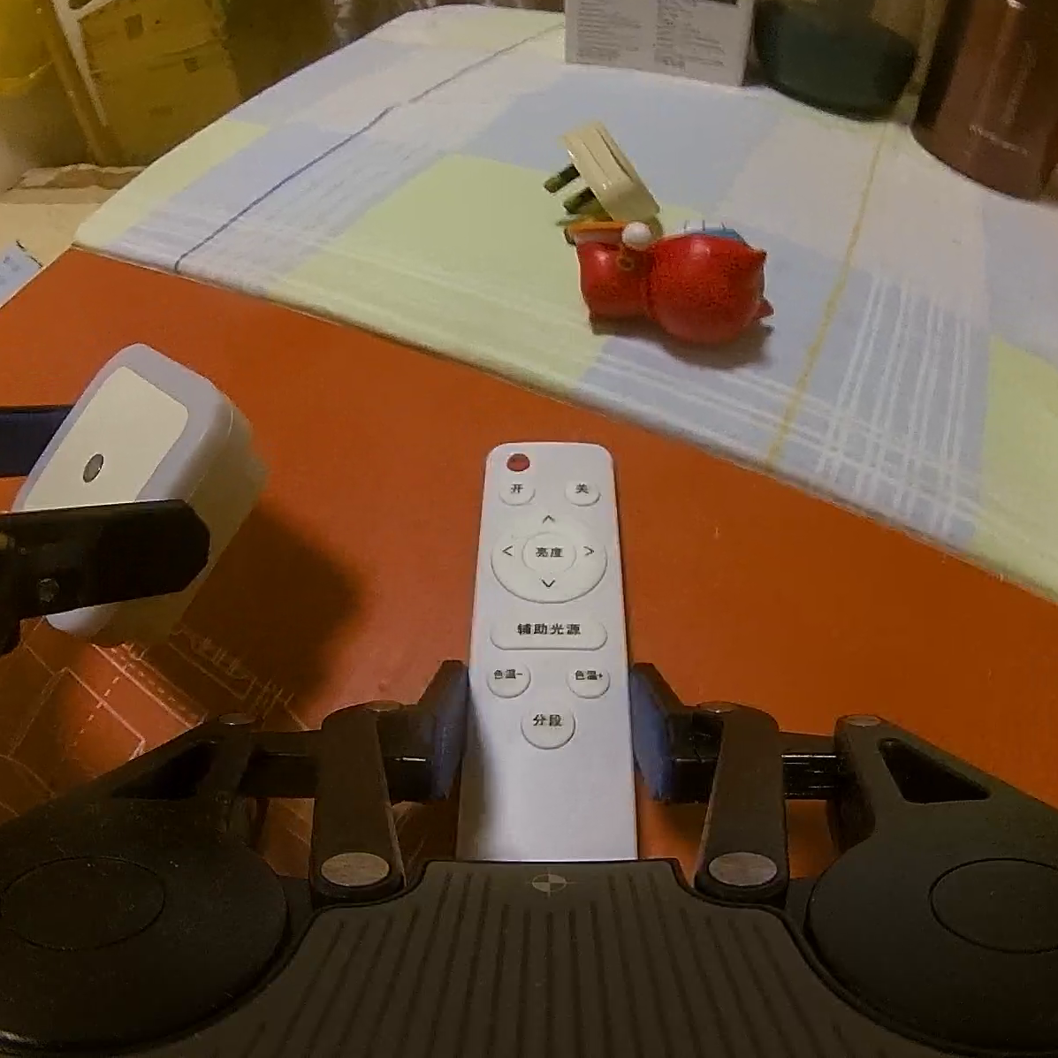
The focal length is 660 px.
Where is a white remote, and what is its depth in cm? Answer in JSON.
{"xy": [548, 608], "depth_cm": 15.5}
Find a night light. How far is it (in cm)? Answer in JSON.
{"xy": [135, 475], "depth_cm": 11.7}
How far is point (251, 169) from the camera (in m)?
0.324
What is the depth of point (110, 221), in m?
0.308
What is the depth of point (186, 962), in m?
0.038
